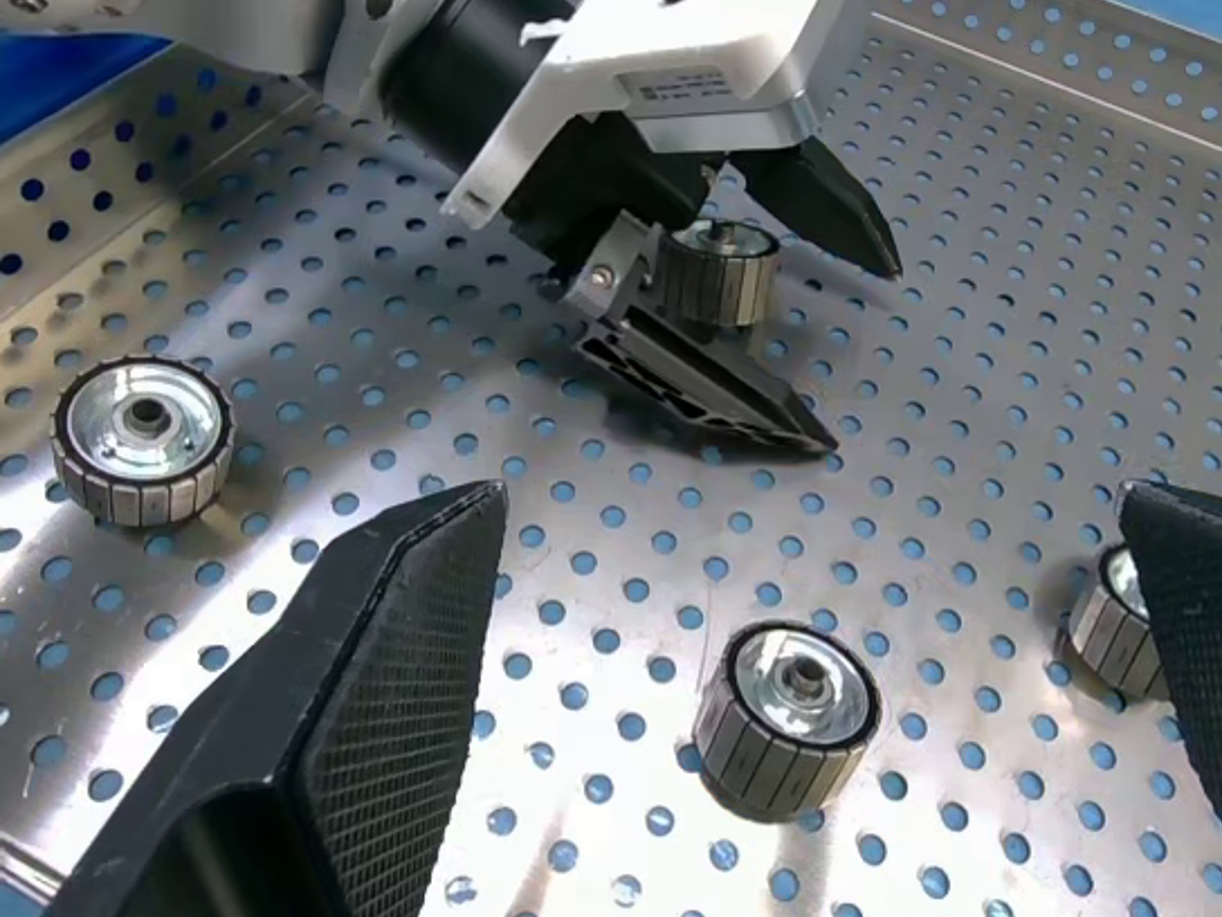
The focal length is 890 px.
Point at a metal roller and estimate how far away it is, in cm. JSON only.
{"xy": [787, 727], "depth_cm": 18.6}
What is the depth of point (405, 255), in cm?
27.9
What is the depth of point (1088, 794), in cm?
21.5
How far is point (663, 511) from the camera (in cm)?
24.1
